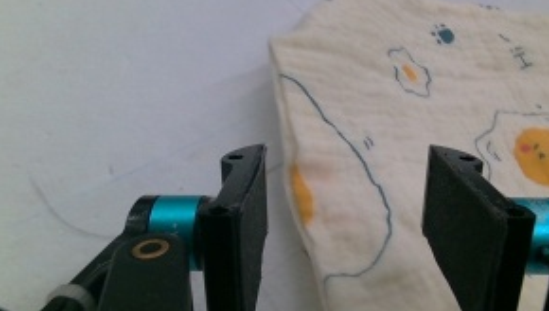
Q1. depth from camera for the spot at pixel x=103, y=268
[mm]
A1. The camera is 73 mm from the spot at pixel x=103, y=268.

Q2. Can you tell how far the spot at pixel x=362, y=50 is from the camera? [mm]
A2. Depth: 202 mm.

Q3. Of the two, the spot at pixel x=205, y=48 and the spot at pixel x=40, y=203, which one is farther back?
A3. Looks like the spot at pixel x=205, y=48.

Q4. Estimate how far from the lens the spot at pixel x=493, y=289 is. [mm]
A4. 71 mm.

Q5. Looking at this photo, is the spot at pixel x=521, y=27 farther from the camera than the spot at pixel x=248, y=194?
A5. Yep.

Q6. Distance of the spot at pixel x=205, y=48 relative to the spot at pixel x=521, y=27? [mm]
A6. 196 mm

